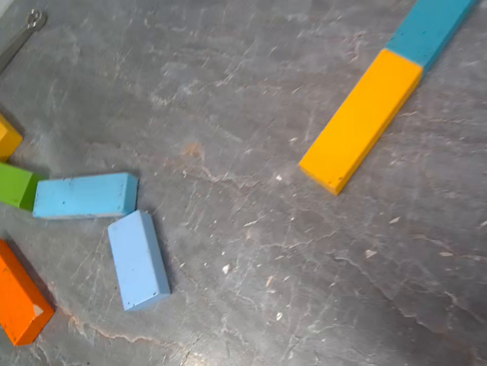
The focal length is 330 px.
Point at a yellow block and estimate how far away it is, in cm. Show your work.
Pixel: (366, 113)
Edges: (316, 181), (405, 59)
Apparent size = √((405 - 316)² + (181 - 59)²) = 151 px
Physical size ≈ 9.1 cm
Depth = focal length × physical size / apparent size = 330 × 9.1 / 151 = 19.9 cm
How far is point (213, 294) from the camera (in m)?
0.221
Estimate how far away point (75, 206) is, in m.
0.253
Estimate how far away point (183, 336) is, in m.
0.220
